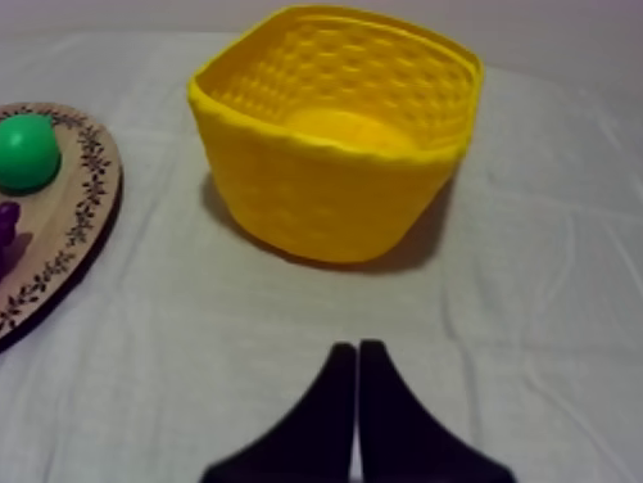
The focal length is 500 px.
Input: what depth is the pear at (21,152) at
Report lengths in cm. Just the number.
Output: 33.7
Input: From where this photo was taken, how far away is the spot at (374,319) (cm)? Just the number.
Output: 31.5
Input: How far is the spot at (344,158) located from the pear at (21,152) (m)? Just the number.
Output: 0.262
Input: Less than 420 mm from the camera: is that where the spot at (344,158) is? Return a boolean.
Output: True
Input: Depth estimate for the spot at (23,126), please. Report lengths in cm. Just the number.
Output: 34.3
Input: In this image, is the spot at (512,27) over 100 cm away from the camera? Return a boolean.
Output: False
